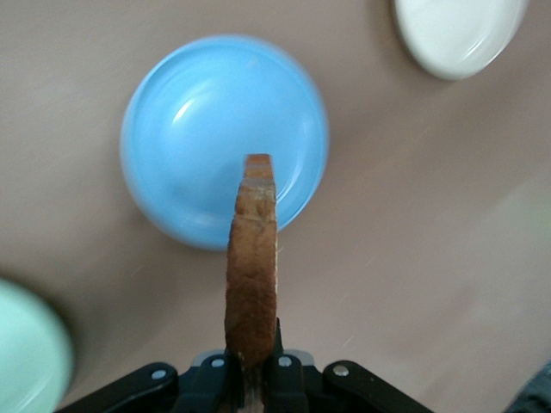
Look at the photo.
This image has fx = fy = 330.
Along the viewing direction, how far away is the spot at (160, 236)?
35.3 centimeters
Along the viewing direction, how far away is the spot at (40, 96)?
28.5 centimeters
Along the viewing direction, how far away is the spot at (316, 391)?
10.8 centimeters
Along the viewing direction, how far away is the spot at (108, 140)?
31.1 centimeters
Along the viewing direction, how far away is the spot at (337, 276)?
45.0 centimeters
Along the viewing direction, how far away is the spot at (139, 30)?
29.7 centimeters
